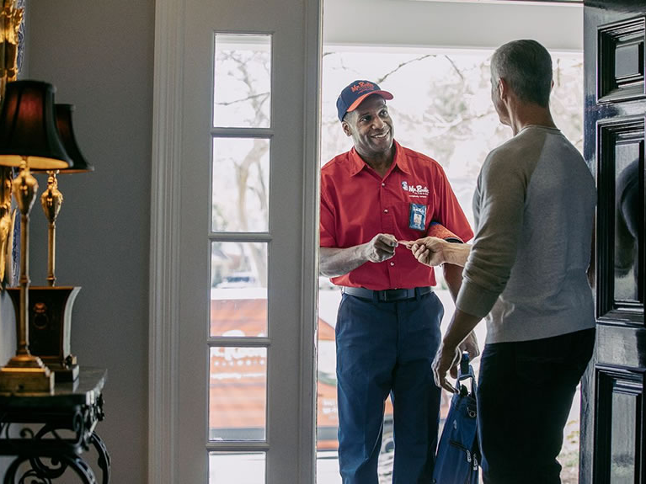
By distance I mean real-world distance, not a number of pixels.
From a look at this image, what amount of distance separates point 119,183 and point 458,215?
1633 mm

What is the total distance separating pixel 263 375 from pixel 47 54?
4.97ft

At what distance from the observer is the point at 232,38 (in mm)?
3057

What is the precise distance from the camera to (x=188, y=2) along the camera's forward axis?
3.02 metres

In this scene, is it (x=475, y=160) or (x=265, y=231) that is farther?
(x=475, y=160)

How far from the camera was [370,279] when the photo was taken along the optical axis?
350 cm

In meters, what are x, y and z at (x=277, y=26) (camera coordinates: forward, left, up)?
(3.05, 0.18, 0.85)

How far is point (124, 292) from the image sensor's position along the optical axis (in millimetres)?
3001

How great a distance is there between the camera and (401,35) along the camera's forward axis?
4575 millimetres

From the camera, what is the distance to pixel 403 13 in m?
4.57

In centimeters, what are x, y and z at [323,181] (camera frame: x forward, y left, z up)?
(367, 0, 29)

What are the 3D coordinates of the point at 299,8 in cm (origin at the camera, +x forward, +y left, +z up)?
(306, 9, 92)

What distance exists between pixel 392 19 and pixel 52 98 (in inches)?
114

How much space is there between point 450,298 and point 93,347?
3.09 m

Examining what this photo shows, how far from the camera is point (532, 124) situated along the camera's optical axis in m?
2.55

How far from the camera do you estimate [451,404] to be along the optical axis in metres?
3.25

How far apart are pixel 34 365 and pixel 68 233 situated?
1.03 meters

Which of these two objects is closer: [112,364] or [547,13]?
[112,364]

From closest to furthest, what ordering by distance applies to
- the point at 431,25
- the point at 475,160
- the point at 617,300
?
the point at 617,300, the point at 431,25, the point at 475,160

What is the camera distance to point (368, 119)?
368cm

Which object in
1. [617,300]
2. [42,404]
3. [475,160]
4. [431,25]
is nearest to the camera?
[42,404]

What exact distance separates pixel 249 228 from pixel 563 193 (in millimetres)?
1217

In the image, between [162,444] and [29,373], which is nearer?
[29,373]
